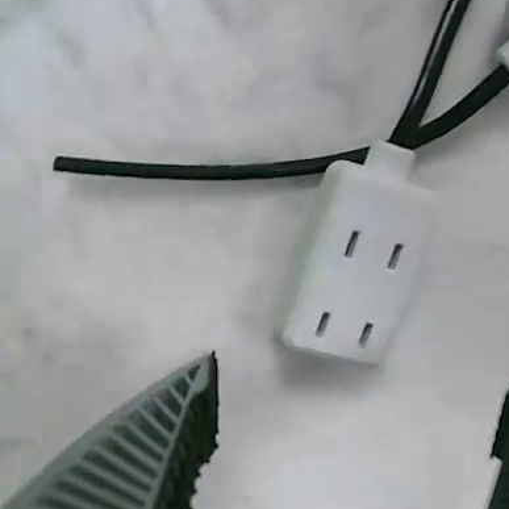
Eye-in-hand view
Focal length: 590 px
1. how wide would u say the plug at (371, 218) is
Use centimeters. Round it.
Looks like 3 cm.
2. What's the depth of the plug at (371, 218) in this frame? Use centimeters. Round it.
About 16 cm from the camera.
